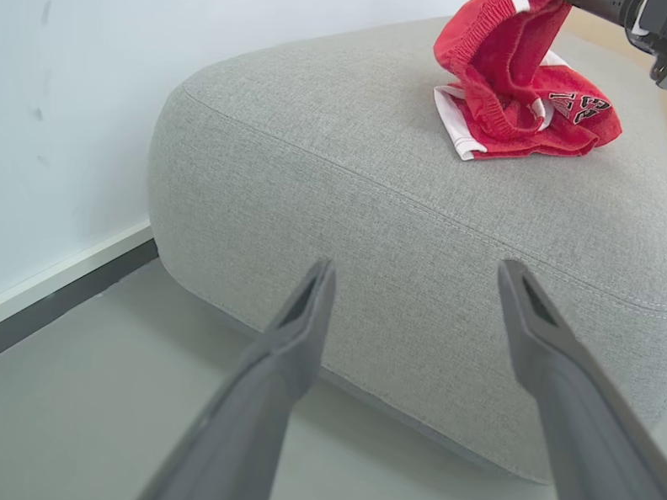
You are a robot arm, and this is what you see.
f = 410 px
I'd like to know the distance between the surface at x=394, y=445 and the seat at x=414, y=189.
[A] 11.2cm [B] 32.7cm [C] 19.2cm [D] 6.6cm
[B] 32.7cm
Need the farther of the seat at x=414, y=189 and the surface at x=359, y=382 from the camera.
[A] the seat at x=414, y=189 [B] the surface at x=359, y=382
[B] the surface at x=359, y=382
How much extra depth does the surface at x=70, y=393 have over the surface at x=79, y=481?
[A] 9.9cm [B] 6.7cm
[B] 6.7cm
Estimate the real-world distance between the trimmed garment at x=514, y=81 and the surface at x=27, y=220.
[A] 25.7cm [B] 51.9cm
[B] 51.9cm
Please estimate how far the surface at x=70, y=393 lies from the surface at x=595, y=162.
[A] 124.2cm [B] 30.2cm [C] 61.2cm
[C] 61.2cm
